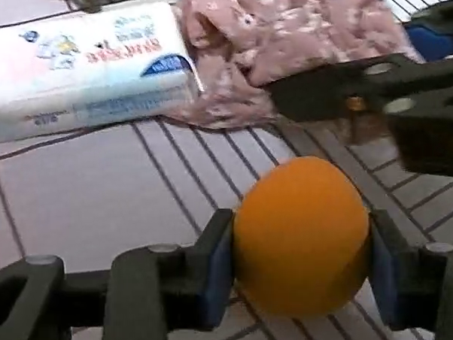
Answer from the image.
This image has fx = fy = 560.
- With equal real widths, which would appear wider in the image: the orange sponge at (300, 231) or the tissue pack at (121, 65)?
- The orange sponge.
- If someone who confuses left with right were asked to point at the object on the right here, which would they point at, the orange sponge at (300, 231) or the tissue pack at (121, 65)?
- The tissue pack.
- Suppose the orange sponge at (300, 231) gets nudged to the left in the picture; would it end up more centred?
- Yes.
